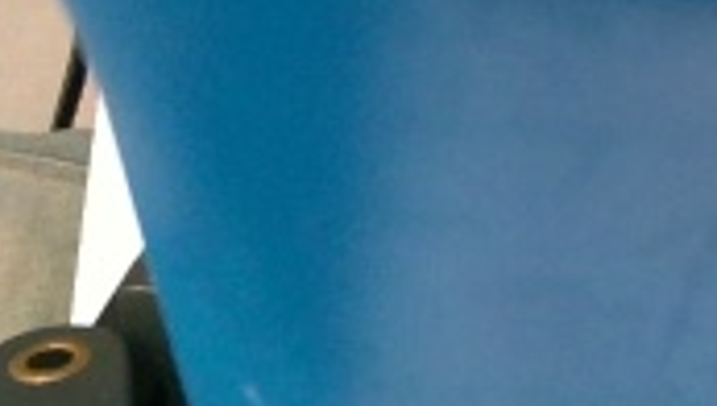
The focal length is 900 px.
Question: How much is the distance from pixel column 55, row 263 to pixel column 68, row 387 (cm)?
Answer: 31.0

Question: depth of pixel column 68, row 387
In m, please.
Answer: 0.075

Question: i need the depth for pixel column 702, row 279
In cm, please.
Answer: 5.0

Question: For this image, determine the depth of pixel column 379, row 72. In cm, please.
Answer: 4.3

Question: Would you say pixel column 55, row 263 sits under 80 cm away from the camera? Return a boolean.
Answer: True

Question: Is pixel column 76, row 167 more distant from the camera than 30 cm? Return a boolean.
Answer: True

